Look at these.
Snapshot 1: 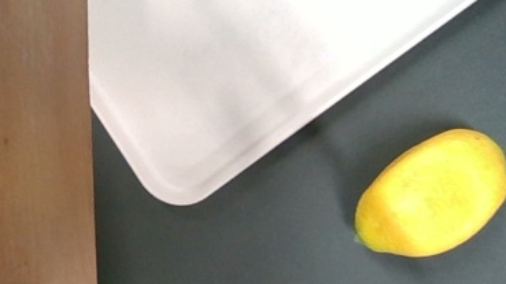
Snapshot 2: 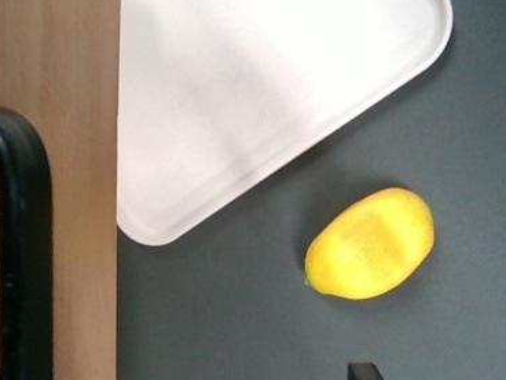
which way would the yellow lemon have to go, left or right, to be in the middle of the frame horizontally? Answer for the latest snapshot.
Left.
